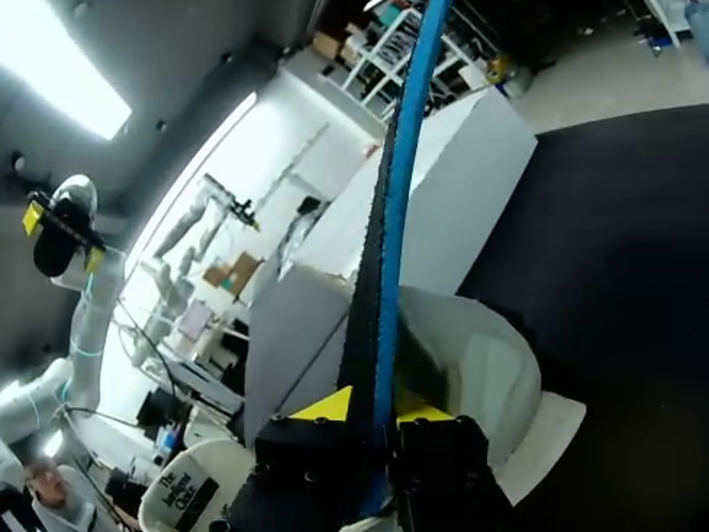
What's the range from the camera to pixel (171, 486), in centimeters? Maybe 9.8 centimeters.
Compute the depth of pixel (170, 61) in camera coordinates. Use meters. I'd say 2.701 meters.
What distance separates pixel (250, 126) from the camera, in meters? Depth: 4.354 meters.
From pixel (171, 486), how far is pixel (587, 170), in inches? roughly 15.2 inches
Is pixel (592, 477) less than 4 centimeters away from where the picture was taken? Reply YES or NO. NO
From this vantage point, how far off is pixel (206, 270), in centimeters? I'd estimate 397.5 centimeters.
